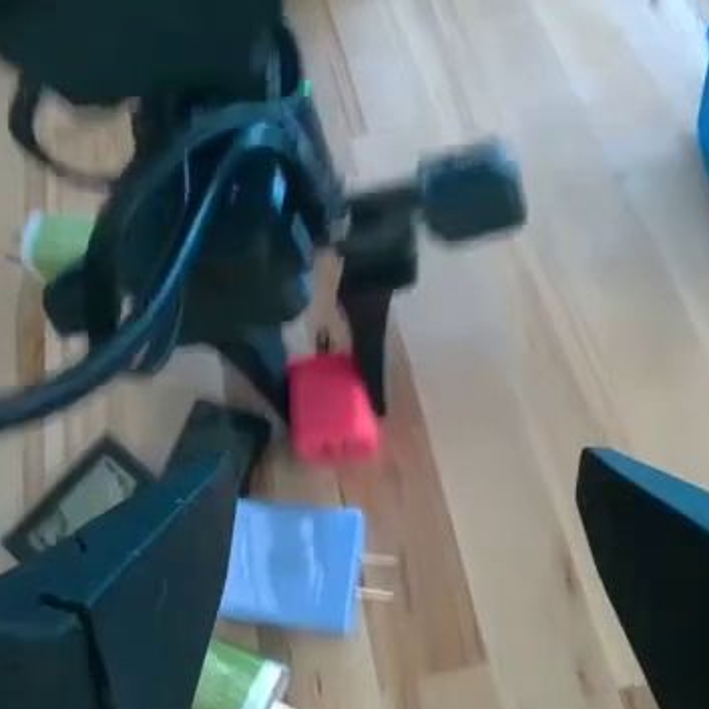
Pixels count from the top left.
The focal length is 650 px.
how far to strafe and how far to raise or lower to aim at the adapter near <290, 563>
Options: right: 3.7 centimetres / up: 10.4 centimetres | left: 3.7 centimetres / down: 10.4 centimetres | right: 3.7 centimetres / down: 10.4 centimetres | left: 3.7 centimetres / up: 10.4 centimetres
left: 3.7 centimetres / down: 10.4 centimetres
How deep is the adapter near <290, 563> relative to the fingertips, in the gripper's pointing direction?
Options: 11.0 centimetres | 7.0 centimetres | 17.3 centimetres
11.0 centimetres
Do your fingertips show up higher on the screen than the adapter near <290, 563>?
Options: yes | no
yes
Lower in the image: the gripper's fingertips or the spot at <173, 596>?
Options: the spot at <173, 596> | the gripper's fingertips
the spot at <173, 596>
